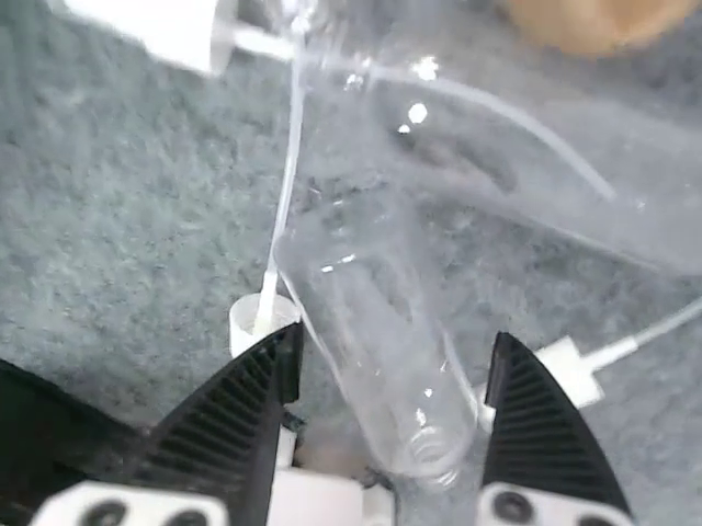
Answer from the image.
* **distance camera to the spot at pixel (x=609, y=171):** 15.5 centimetres.
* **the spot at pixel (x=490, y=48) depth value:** 14.0 centimetres.
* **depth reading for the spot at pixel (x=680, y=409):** 19.6 centimetres.
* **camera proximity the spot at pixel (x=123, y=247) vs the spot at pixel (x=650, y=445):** The spot at pixel (x=123, y=247).
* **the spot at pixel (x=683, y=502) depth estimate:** 22.0 centimetres.
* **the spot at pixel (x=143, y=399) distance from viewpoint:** 19.9 centimetres.
